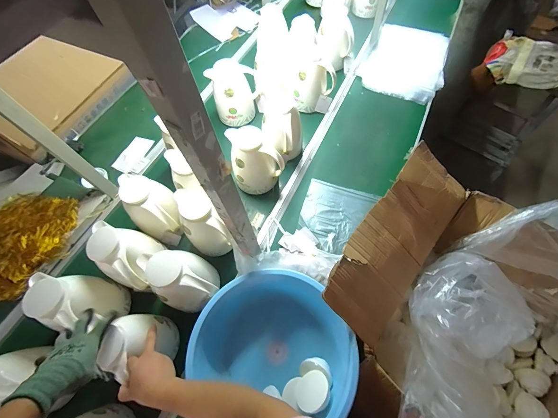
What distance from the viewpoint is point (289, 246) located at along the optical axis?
0.82 meters

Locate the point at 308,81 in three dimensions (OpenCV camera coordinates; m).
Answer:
(0.111, -0.475, 0.983)

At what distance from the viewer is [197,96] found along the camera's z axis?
27.3 centimetres

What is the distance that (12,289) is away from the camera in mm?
788

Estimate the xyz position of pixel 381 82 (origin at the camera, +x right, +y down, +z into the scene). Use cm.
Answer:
(45.5, -56.1, 115.5)

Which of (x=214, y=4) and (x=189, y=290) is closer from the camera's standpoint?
(x=189, y=290)

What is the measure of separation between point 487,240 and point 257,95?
0.92 meters

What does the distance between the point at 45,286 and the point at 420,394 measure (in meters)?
0.87

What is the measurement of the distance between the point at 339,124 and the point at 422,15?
132.2cm

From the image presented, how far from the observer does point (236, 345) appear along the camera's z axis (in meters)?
0.68

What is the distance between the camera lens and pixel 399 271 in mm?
660

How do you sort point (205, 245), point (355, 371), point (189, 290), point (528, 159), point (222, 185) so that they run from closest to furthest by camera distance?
point (222, 185), point (355, 371), point (189, 290), point (205, 245), point (528, 159)

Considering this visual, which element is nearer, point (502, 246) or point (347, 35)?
point (502, 246)

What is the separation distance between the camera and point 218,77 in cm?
93.7

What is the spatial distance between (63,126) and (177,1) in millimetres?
1778

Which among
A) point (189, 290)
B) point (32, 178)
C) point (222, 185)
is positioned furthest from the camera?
point (32, 178)

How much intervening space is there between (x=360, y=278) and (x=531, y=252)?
0.53 metres

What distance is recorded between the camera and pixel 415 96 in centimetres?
110.3

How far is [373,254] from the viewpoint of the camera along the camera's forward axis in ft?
2.10

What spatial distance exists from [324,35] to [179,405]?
1.29 meters

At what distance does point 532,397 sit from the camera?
73.0 cm

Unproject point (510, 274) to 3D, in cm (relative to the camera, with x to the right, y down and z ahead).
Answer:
(68.6, 19.4, 75.5)
